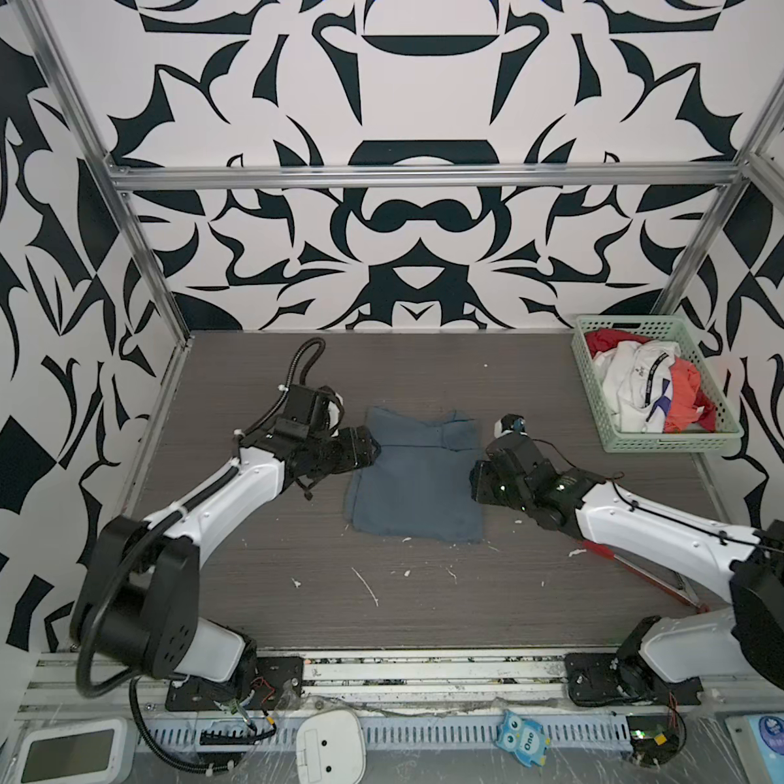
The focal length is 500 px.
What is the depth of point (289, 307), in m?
1.205
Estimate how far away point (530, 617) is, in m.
0.817
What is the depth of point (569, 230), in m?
1.072
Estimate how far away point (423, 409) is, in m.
1.081
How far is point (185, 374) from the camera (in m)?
1.210
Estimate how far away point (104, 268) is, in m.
0.953
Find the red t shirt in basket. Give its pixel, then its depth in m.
(690, 408), 0.999 m
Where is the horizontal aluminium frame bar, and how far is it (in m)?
(123, 177), 0.946 m
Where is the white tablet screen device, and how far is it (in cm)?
(66, 748), 85.8 cm
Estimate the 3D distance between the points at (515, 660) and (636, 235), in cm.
88.6
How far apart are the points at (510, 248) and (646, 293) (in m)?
0.365
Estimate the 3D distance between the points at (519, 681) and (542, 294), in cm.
82.2
